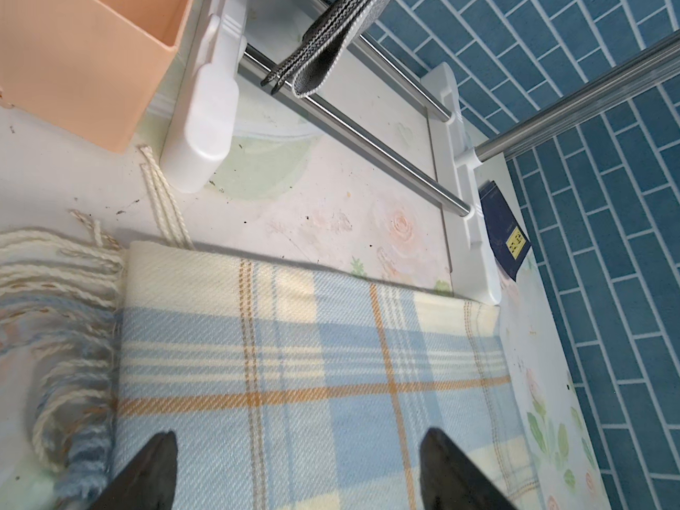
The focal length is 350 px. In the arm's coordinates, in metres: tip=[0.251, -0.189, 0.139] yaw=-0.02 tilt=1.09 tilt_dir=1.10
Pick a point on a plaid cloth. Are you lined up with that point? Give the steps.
Plaid cloth: at (300, 371)
Where the gripper would land if lowered vertically: (152, 430)
Gap right in the picture ≈ 0.092 m
Gap up in the picture ≈ 0.031 m
Picture right, in the arm's axes = (cos(yaw), sin(yaw)) = (cos(-0.02), sin(-0.02)) = (1.000, -0.020)
Picture up, in the arm's axes = (-sin(yaw), cos(yaw)) = (0.020, 1.000)
Move = gap right × picture right + gap up × picture up = 0.092 × (1.000, -0.020) + 0.031 × (0.020, 1.000) = (0.093, 0.029) m
Goal = tip + move = (0.251, -0.189) + (0.093, 0.029) = (0.344, -0.160) m
Length of the move = √(0.093² + 0.029²) = 0.097 m
Lined up (within 0.02 m)? 0.097 ≥ 0.02, so no
